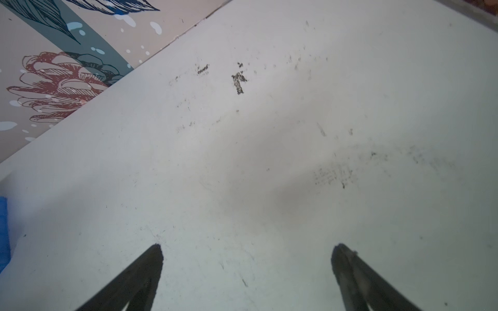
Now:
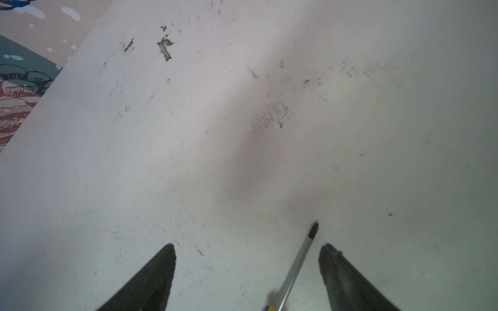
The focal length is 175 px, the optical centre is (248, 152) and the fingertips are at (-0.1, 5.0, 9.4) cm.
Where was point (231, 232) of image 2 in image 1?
[280, 272]
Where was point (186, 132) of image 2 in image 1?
[247, 163]
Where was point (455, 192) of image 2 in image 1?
out of view
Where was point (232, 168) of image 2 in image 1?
[289, 210]
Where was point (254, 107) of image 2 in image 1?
[319, 161]
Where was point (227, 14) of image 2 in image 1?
[304, 72]
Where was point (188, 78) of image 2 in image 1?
[257, 115]
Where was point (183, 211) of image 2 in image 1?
[233, 237]
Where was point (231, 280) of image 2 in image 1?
out of view
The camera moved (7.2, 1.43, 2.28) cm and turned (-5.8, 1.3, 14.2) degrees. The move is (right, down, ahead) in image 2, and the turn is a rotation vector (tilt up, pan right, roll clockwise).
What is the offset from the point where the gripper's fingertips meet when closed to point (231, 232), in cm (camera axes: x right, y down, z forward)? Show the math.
Match in image 1: (280, 272)
Lens distortion: small
With the camera's turn undone = (280, 272) rotated by (5.8, -1.3, -14.2) degrees = (299, 237)
Disparity in x = 299 - 231 = 68 px
Pixels from centre = 299 - 248 = 51 px
Depth = (focal length * move right - pixels from centre * move ahead) / disparity = (175 * 7.2 - 51 * 2.28) / 68 = (1260 - 116.28) / 68 = 1143.72 / 68 = 16.8 cm
Right of the camera: about -1.6 cm
Down from the camera: about 7.2 cm
Offset = (right, down, depth) - fingertips = (-1.6, 7.2, 16.8) - (-0.1, 5.0, 9.4) = (-1.5, 2.2, 7.4) cm
Between the fingers? no
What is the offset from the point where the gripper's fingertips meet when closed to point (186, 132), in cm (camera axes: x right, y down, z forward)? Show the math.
Match in image 1: (247, 163)
Lens distortion: small
With the camera's turn undone = (247, 163) rotated by (5.8, -1.3, -14.2) degrees = (244, 146)
Disparity in x = 244 - 186 = 58 px
Pixels from centre = 244 - 248 = -4 px
Depth = (focal length * move right - pixels from centre * move ahead) / disparity = (175 * 7.2 - (-4) * 2.28) / 58 = (1260 - (-9.12)) / 58 = 1269.12 / 58 = 21.9 cm
Right of the camera = (x - centre x) * depth / focal length = (186 - 248) * 21.9 / 175 = -7.8 cm
Down from the camera = (y - centre y) * depth / focal length = (132 - 152) * 21.9 / 175 = -2.5 cm
Offset = (right, down, depth) - fingertips = (-7.8, -2.5, 21.9) - (-0.1, 5.0, 9.4) = (-7.7, -7.5, 12.5) cm
Between the fingers? no
